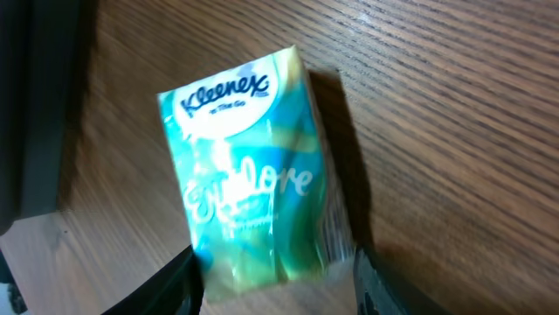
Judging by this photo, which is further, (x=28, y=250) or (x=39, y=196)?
(x=28, y=250)

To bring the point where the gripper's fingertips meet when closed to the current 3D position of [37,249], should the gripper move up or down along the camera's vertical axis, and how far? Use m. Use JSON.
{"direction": "down", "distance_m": 0.068}

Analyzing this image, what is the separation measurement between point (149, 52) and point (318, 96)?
11.2cm

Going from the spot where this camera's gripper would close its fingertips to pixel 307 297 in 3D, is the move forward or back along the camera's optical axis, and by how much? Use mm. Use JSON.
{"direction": "forward", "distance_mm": 25}

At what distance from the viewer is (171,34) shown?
15.2cm

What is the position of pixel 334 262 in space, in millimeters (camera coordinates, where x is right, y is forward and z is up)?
(17, 88, -33)

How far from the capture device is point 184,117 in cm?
8.8

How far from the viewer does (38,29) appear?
18.7 centimetres

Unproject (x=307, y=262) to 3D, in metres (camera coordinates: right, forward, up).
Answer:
(0.008, 0.082, -0.030)

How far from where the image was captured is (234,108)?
8.5cm

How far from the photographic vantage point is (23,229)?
0.33m

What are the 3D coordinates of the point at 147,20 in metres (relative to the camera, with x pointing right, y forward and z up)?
(-0.077, 0.162, 0.079)

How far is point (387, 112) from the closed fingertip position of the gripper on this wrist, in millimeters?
62

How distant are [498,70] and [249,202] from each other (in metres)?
0.08

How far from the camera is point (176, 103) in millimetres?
90

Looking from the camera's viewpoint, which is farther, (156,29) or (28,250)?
(28,250)

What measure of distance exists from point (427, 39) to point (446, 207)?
53 mm

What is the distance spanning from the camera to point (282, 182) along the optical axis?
81 millimetres

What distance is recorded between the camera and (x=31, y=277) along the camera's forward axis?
333mm

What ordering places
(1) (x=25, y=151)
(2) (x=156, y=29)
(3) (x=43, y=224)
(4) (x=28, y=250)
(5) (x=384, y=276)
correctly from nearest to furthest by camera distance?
(5) (x=384, y=276)
(2) (x=156, y=29)
(1) (x=25, y=151)
(3) (x=43, y=224)
(4) (x=28, y=250)

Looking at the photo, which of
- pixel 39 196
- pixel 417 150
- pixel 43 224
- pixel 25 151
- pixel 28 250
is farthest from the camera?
pixel 28 250

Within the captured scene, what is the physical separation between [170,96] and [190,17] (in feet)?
0.24

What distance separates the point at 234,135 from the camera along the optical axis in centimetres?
8.4

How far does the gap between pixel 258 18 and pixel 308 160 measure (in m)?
0.07

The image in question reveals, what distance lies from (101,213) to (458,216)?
9.17 inches

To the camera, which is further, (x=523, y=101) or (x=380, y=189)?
(x=380, y=189)

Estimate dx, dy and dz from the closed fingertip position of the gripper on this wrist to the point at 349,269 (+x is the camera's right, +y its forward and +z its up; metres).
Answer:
(0.028, 0.014, -0.009)
